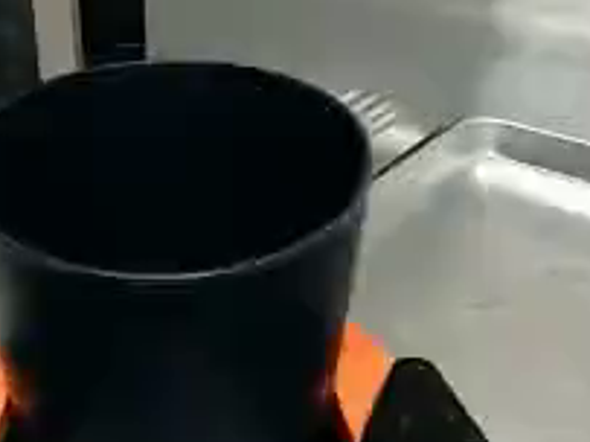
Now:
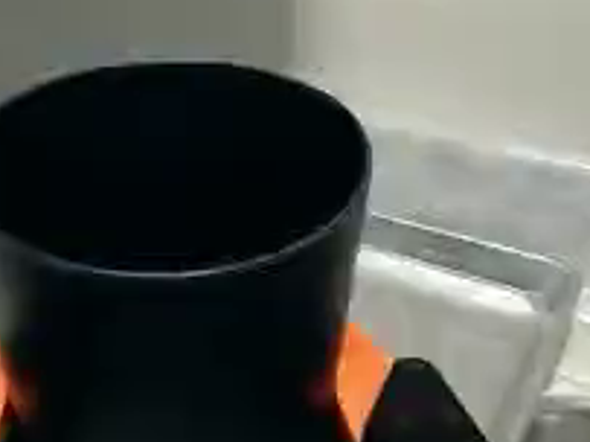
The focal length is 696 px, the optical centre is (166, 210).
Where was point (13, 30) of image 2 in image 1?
out of view
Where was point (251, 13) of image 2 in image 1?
out of view
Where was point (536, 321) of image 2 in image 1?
out of view
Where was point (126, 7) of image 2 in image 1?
out of view
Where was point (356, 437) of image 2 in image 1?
on the gripper
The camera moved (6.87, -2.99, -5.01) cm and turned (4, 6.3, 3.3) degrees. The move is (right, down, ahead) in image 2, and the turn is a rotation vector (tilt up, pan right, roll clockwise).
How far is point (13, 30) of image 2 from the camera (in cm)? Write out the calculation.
Match in image 1: out of view, so can't triangulate
Depth by eye ≈ 31.0 cm
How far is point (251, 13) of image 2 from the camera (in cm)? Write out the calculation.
Match in image 1: out of view, so can't triangulate
Depth by eye ≈ 48.1 cm
